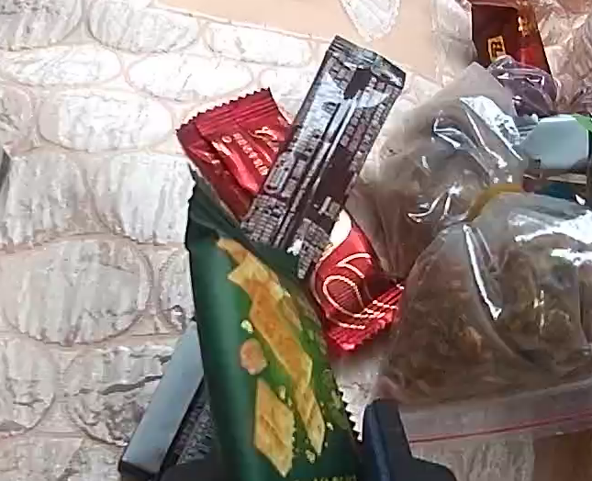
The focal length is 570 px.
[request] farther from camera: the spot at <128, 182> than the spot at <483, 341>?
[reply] Yep
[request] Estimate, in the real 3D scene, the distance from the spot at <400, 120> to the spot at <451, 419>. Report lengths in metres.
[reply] 0.090 metres
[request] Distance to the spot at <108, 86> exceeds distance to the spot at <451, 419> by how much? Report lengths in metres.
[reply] 0.036 metres
